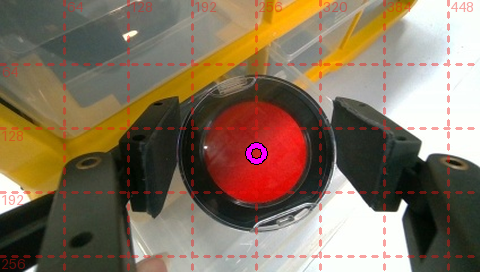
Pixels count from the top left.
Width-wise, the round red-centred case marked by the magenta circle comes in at 5.5 cm.
